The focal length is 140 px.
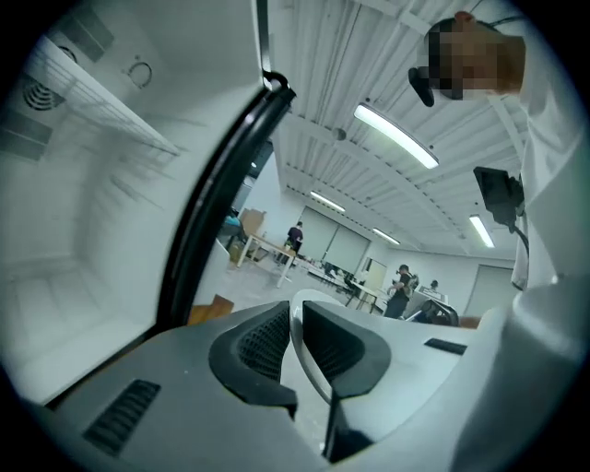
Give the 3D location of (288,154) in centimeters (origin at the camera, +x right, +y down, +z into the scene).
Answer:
(-25.3, -284.3, 449.5)

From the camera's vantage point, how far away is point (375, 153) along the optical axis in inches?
104.58

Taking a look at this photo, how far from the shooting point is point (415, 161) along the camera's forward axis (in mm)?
2178

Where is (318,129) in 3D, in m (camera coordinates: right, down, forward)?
(0.525, -2.388, 2.682)

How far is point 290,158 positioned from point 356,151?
262.5 cm

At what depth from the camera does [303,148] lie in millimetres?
3816

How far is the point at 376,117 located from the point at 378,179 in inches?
90.64

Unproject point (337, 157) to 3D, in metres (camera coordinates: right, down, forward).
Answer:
(1.182, -2.163, 3.479)

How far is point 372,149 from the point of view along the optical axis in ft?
8.524

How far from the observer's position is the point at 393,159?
2.529 metres

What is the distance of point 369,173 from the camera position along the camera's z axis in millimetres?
3452

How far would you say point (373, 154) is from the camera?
2.716 m

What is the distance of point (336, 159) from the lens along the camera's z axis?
3.609 meters

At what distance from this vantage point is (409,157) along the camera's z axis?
217.3 centimetres
